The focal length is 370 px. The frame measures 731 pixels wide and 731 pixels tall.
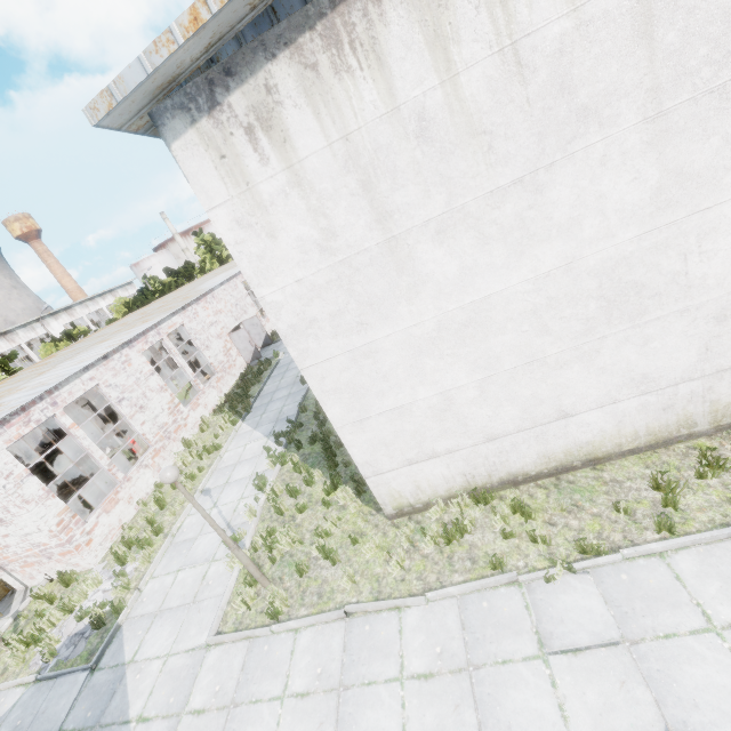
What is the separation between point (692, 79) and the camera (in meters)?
4.24

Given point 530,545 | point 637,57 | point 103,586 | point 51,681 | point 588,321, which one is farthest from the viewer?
point 103,586

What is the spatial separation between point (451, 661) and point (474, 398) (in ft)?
12.7

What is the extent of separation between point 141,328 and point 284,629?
1479 cm

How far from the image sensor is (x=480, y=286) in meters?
5.45

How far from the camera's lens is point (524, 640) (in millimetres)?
5051

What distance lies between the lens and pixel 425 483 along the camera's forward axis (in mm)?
7281

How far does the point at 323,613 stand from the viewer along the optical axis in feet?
21.3

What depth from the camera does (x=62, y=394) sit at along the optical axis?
1205 centimetres

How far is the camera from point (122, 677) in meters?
7.34

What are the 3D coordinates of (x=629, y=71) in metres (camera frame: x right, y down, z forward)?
(3.06, -3.41, 4.23)

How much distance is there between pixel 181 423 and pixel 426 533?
13427 mm

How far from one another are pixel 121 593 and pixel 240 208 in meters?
10.2

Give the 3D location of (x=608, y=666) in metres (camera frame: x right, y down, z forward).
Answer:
(2.95, 3.65, 4.44)

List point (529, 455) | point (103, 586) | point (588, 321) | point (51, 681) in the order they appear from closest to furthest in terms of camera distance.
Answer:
point (588, 321) < point (529, 455) < point (51, 681) < point (103, 586)

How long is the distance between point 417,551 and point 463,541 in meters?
0.89

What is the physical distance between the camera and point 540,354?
5.89 meters

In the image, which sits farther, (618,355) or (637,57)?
(618,355)

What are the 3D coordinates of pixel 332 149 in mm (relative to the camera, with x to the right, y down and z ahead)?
(-423, -2815, 4754)

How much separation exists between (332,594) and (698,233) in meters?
8.23

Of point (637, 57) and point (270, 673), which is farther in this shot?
point (270, 673)

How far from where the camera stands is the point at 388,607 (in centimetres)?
618

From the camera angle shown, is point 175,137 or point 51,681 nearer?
point 175,137
